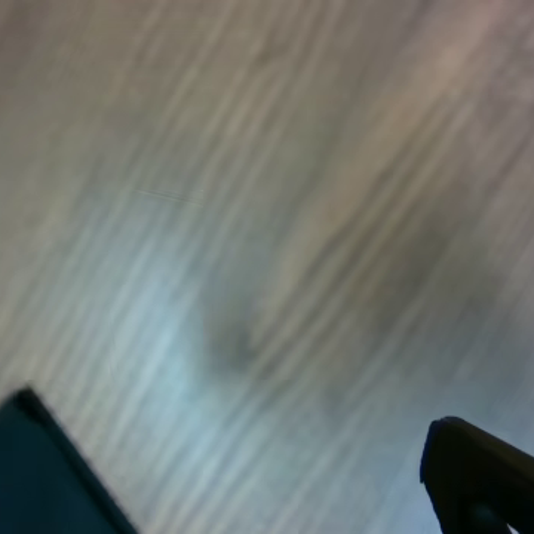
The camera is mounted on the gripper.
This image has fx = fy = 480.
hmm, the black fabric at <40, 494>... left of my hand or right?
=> The black fabric at <40, 494>? left.
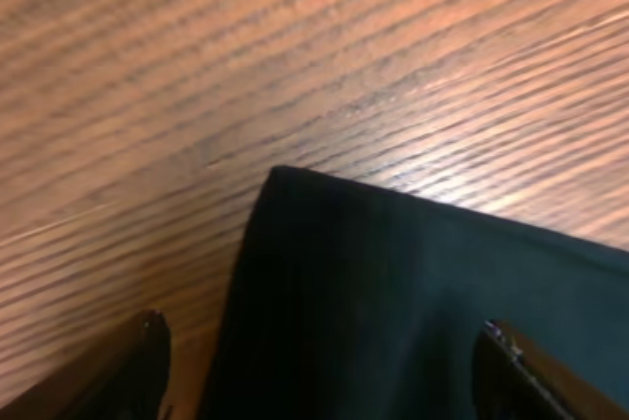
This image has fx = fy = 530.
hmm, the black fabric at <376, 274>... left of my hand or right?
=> The black fabric at <376, 274>? right.
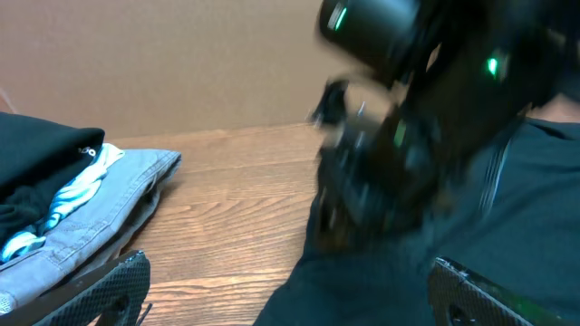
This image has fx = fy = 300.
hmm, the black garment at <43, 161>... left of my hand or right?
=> The black garment at <43, 161>? left.
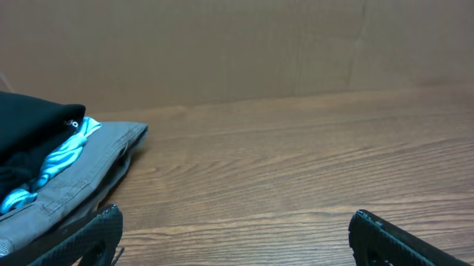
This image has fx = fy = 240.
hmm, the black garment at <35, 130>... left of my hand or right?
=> The black garment at <35, 130>? left.
